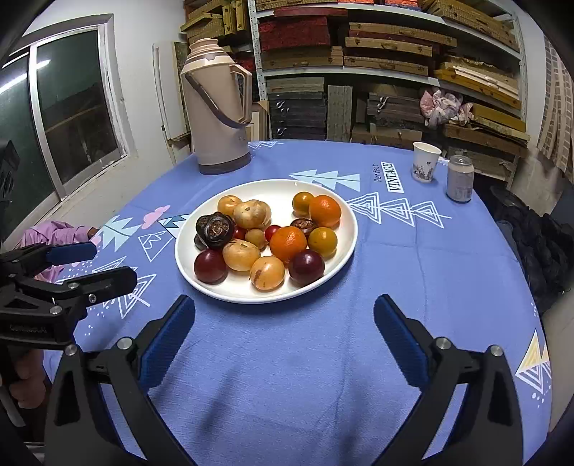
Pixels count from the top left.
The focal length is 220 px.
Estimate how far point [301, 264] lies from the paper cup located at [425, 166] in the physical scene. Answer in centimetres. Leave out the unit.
40.4

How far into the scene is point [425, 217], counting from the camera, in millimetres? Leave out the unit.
334

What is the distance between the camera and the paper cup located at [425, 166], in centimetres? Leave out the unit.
41.1

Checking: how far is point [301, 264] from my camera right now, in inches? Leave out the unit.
9.0

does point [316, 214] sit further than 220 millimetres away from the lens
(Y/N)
Y

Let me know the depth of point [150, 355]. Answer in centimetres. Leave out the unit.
6.3

